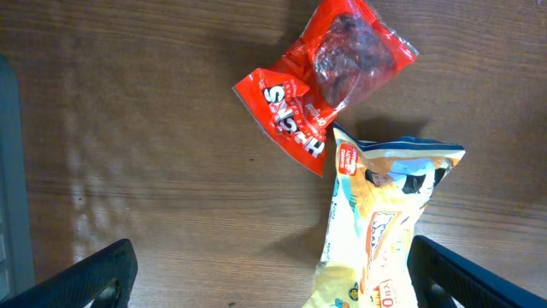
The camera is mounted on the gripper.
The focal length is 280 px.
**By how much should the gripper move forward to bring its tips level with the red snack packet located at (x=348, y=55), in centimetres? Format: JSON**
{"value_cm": 18.5}

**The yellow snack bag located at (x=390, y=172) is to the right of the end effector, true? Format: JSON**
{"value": true}

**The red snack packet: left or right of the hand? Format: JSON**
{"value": "right"}

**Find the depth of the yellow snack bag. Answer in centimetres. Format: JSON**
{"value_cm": 24.6}

